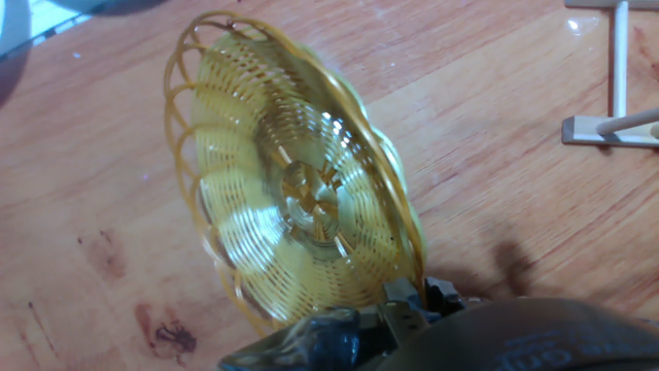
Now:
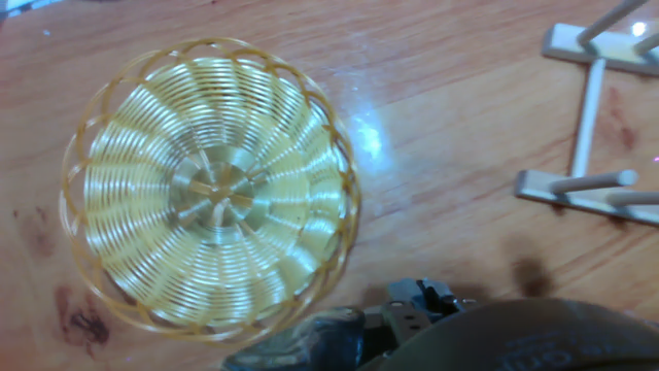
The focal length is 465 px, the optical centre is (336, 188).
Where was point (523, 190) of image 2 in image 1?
[573, 136]
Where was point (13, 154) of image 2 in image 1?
[66, 182]
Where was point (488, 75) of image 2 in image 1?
[520, 32]
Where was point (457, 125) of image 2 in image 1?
[498, 84]
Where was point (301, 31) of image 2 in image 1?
[332, 16]
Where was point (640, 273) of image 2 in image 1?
out of view
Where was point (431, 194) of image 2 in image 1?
[484, 154]
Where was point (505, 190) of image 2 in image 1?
[553, 139]
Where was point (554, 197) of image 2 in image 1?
[602, 138]
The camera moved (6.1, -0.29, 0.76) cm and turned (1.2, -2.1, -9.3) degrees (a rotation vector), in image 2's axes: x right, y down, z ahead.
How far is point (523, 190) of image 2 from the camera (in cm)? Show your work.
Match in image 1: (573, 136)
Lens distortion: small
Without the rotation = (573, 136) rotated by (-1.2, 2.1, 9.3) degrees = (599, 186)
Parallax in x = 599 − 523 = 76 px
Pixels from centre = 599 − 336 = 263 px
Depth = (focal length × move right − pixels from centre × move ahead) / parallax = (465 × 6.1 − 263 × 0.76) / 76 = (2836.5 − 199.88) / 76 = 2636.62 / 76 = 34.7 cm
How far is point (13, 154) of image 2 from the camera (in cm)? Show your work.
Match in image 1: (66, 182)
Lens distortion: small
Without the rotation = (66, 182) rotated by (-1.2, 2.1, 9.3) degrees = (92, 150)
Parallax in x = 92 − 13 = 79 px
Pixels from centre = 92 − 336 = -244 px
Depth = (focal length × move right − pixels from centre × move ahead) / parallax = (465 × 6.1 − (-244) × 0.76) / 79 = (2836.5 − (-185.44)) / 79 = 3021.94 / 79 = 38.3 cm
